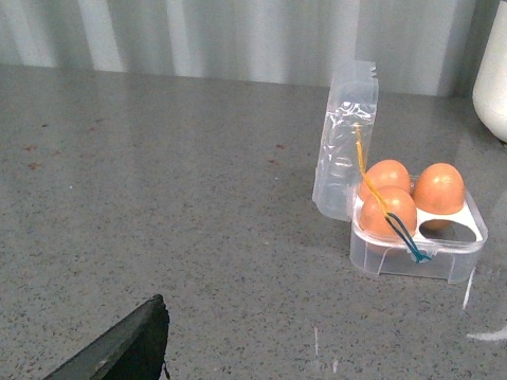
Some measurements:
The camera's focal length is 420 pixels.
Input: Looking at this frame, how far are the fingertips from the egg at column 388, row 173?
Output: 25.1 cm
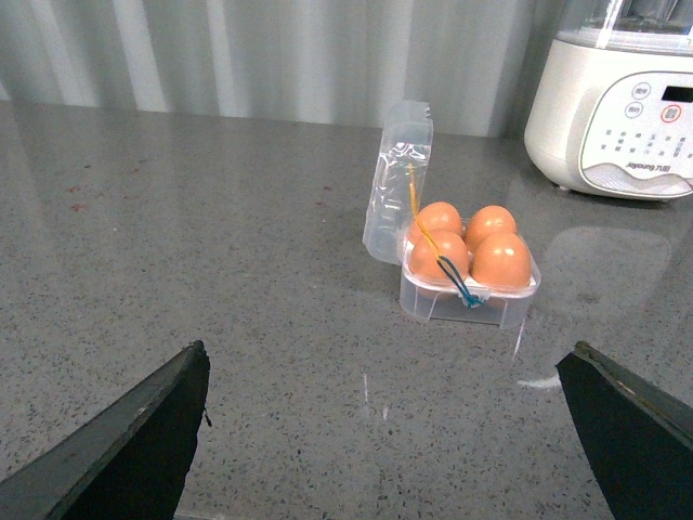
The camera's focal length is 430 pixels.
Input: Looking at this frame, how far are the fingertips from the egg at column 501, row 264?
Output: 21.9 cm
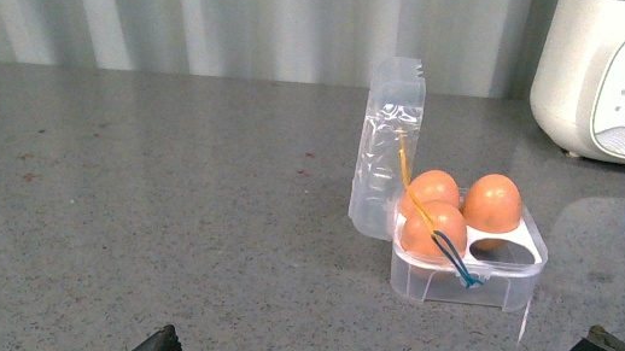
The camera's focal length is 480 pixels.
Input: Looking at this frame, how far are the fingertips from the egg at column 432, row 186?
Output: 25.0 cm
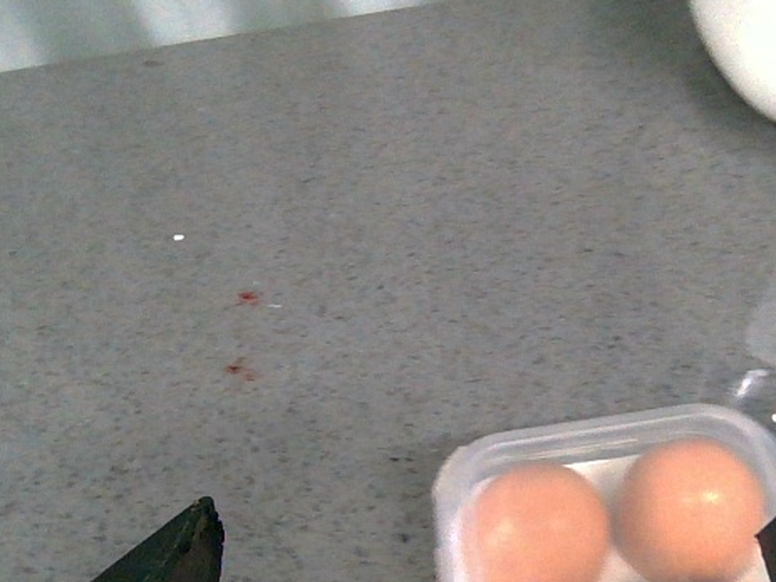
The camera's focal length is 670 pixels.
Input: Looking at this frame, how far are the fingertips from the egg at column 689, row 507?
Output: 9.8 cm
